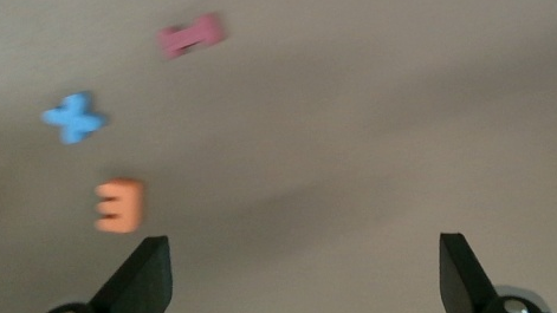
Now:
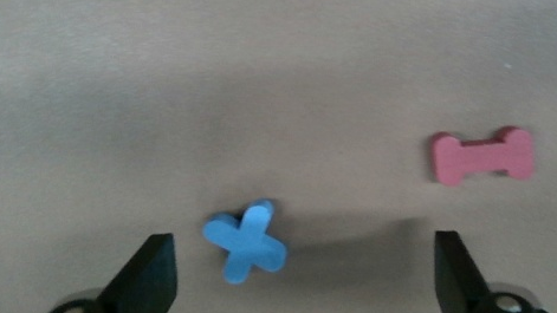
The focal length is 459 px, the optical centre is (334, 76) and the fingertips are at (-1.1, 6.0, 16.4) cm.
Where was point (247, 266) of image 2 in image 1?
[76, 131]
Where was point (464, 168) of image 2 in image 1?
[174, 46]
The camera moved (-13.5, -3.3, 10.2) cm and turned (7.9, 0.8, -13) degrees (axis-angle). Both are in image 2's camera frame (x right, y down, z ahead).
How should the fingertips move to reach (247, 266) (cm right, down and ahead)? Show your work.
Same point in image 1: (76, 131)
Lens distortion: small
With the camera's turn undone = (76, 131) rotated by (-7.9, -0.8, 13) degrees = (50, 134)
Parallax in x = 50 - 247 = -197 px
Pixels from centre = 50 - 334 = -284 px
Depth = (focal length * move right - pixels from centre * move ahead) / parallax = (459 * (-13.5) - (-284) * 10.2) / (-197) = (-6196.5 - (-2896.8)) / (-197) = -3299.7 / (-197) = 16.7 cm
Right of the camera = (x - centre x) * depth / focal length = (247 - 334) * 16.7 / 459 = -3.2 cm
Down from the camera = (y - centre y) * depth / focal length = (266 - 76) * 16.7 / 459 = 6.9 cm
Offset = (right, down, depth) - fingertips = (-3.2, 6.9, 16.7) - (-1.1, 6.0, 16.4) = (-2.1, 0.9, 0.3) cm
Would the fingertips close on that exact spot? maybe
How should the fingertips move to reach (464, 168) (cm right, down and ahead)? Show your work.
Same point in image 1: (174, 46)
Lens distortion: small
With the camera's turn undone = (174, 46) rotated by (-7.9, -0.8, 13) degrees = (171, 73)
Parallax in x = 171 - 464 = -293 px
Pixels from centre = 171 - 334 = -163 px
Depth = (focal length * move right - pixels from centre * move ahead) / parallax = (459 * (-13.5) - (-163) * 10.2) / (-293) = (-6196.5 - (-1662.6)) / (-293) = -4533.9 / (-293) = 15.5 cm
Right of the camera = (x - centre x) * depth / focal length = (464 - 334) * 15.5 / 459 = 4.4 cm
Down from the camera = (y - centre y) * depth / focal length = (168 - 76) * 15.5 / 459 = 3.1 cm
Offset = (right, down, depth) - fingertips = (4.4, 3.1, 15.5) - (-1.1, 6.0, 16.4) = (5.5, -2.9, -0.9) cm
Would the fingertips close on that exact spot? no
